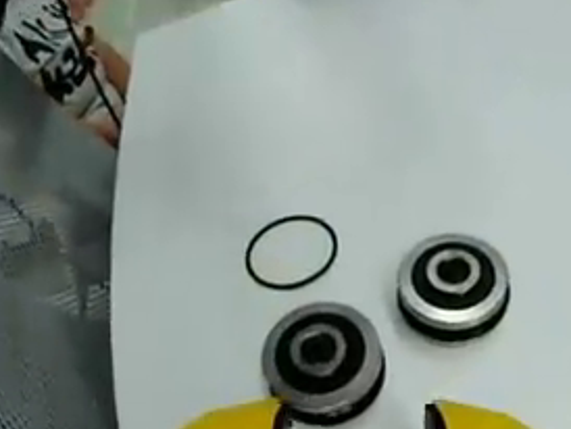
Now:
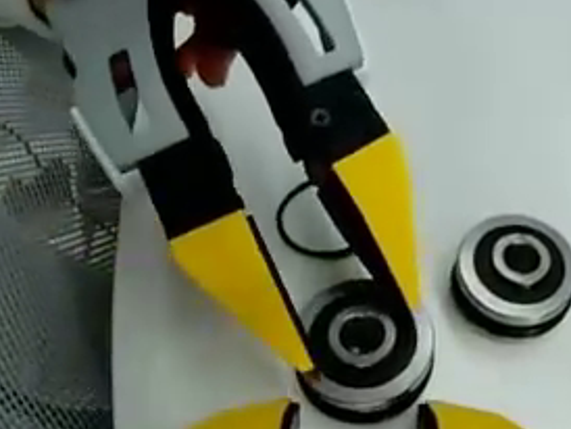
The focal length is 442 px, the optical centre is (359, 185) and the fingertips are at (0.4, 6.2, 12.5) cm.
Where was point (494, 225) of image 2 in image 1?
[429, 245]
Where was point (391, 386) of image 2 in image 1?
[347, 391]
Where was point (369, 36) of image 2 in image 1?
[320, 79]
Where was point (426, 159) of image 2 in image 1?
[372, 188]
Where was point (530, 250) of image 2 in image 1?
[461, 264]
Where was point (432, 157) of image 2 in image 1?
[377, 188]
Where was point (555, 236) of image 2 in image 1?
[485, 247]
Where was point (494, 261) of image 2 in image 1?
[429, 276]
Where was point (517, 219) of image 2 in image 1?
[450, 237]
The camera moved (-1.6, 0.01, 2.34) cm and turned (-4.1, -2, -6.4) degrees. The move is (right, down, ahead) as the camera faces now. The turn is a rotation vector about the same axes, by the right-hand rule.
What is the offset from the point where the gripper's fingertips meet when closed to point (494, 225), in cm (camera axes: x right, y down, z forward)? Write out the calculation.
Same point in image 1: (429, 245)
Lens distortion: too large to triangulate
Estimated depth ≈ 14.6 cm
Right of the camera ≈ 4.6 cm
Down from the camera ≈ 1.4 cm
From the fingertips = (right, down, depth) - fingertips = (4.6, 1.4, 14.6) - (0.4, 6.2, 12.5) = (4.2, -4.8, 2.1) cm
Would closing now pinch that exact spot? no
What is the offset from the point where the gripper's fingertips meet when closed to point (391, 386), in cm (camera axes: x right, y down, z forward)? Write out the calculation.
Same point in image 1: (347, 391)
Lens distortion: too large to triangulate
Estimated depth ≈ 11.3 cm
Right of the camera ≈ 0.9 cm
Down from the camera ≈ 5.6 cm
From the fingertips = (right, down, depth) - fingertips = (0.9, 5.6, 11.3) - (0.4, 6.2, 12.5) = (0.5, -0.6, -1.2) cm
Would closing now pinch that exact spot? yes
